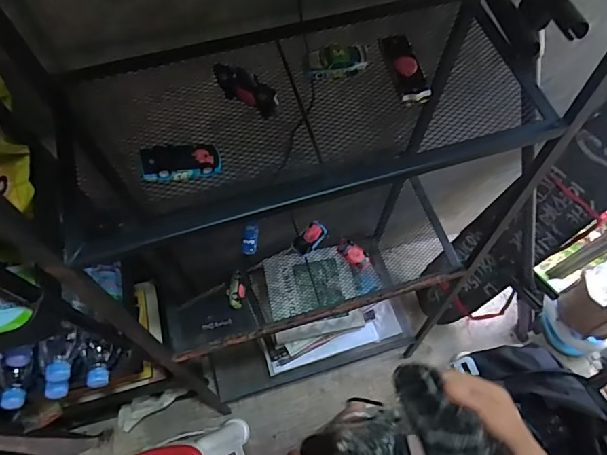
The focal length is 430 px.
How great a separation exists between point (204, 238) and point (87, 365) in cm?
40.6

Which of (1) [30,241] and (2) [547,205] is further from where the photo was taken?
(2) [547,205]

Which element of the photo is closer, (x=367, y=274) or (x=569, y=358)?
(x=367, y=274)

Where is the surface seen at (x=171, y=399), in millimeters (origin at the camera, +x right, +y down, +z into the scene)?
(-356, 464, 1169)

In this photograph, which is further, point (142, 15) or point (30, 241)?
point (142, 15)

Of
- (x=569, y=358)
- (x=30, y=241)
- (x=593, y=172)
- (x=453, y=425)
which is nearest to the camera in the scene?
(x=453, y=425)

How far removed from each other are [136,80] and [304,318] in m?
0.469

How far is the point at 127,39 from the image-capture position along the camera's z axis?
1.805 feet

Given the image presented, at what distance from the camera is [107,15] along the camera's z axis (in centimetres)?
52.1

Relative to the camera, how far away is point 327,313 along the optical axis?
77.3 cm

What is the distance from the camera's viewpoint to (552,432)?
2.695 ft

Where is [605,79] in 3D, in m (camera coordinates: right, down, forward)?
(0.297, -0.145, 0.425)

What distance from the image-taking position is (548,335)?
1.351 metres

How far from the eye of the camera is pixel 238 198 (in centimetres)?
75.4

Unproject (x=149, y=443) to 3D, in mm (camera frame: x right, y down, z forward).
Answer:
(-437, 615, 1233)

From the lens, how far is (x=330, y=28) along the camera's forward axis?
672 mm

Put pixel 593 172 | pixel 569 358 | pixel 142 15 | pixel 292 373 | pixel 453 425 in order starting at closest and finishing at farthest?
1. pixel 453 425
2. pixel 142 15
3. pixel 593 172
4. pixel 292 373
5. pixel 569 358

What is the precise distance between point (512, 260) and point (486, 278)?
0.100 metres

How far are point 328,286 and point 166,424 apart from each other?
0.638 metres

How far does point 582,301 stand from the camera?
1213 millimetres

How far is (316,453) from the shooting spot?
10.15 inches

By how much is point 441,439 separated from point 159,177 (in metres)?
0.337

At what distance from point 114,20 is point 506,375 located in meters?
0.796
